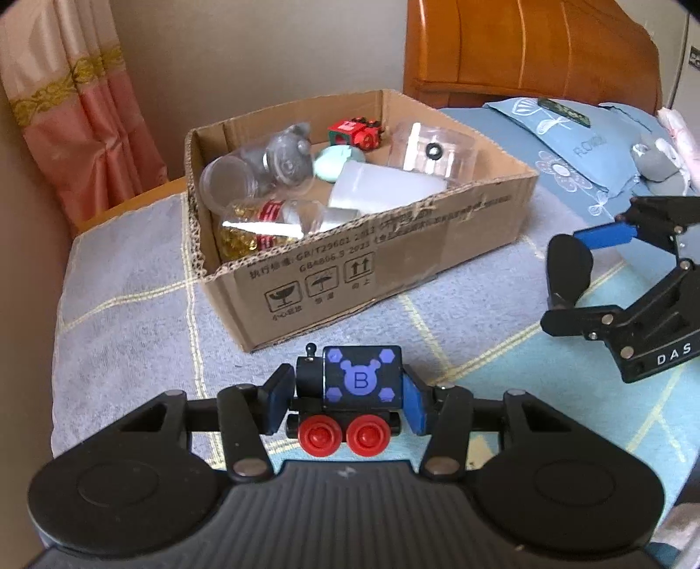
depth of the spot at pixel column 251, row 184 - 11 inches.
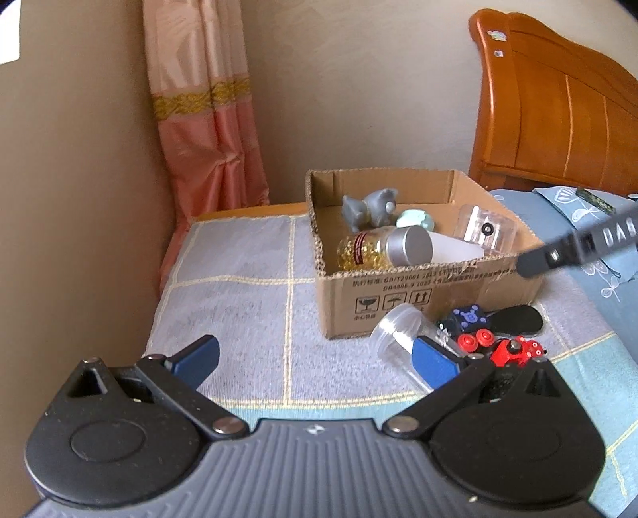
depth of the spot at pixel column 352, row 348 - 10 inches.
